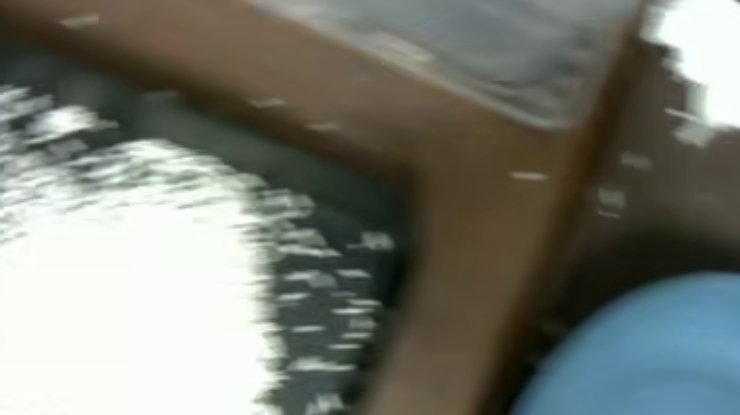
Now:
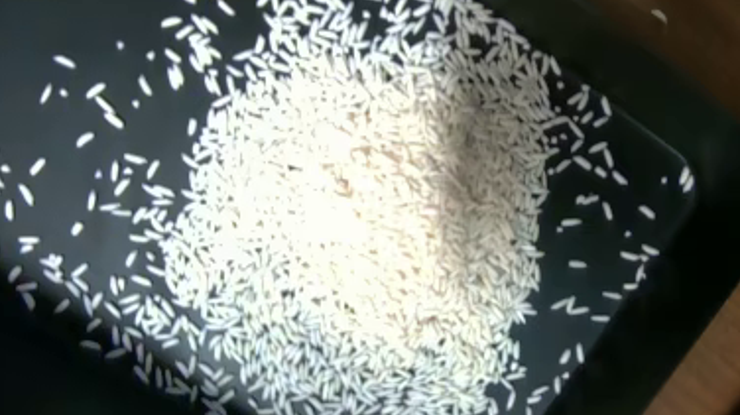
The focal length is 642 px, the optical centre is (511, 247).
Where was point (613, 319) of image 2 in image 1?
[354, 366]
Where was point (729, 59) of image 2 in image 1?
[389, 147]
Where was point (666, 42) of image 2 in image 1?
[337, 145]
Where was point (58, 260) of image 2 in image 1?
out of view
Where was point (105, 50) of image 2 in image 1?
out of view
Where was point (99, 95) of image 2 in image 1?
out of view
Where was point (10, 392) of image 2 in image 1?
out of view
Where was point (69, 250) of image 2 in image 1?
out of view
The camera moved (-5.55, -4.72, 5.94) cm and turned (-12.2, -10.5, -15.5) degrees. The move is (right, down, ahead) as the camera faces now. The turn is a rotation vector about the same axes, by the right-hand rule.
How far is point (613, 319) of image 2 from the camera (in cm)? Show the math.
Match in image 1: (354, 366)
Lens distortion: small
Corrected for the turn = (354, 366) rotated by (12.2, 10.5, 15.5) degrees = (468, 199)
Parallax in x = 468 - 613 = -145 px
Pixels from centre = 468 - 511 = -43 px
Depth = (focal length · move right - pixels from centre · move ahead) / parallax = (642 · (-5.55) - (-43) · 5.94) / (-145) = (-3563.1 - (-255.42)) / (-145) = -3307.68 / (-145) = 22.8 cm
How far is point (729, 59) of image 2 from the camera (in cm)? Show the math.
Match in image 1: (389, 147)
Lens distortion: small
Corrected for the turn = (389, 147) rotated by (12.2, 10.5, 15.5) degrees = (555, -11)
Parallax in x = 555 - 729 = -174 px
Pixels from centre = 555 - 511 = 44 px
Depth = (focal length · move right - pixels from centre · move ahead) / parallax = (642 · (-5.55) - 44 · 5.94) / (-174) = (-3563.1 - 261.36) / (-174) = -3824.46 / (-174) = 22.0 cm
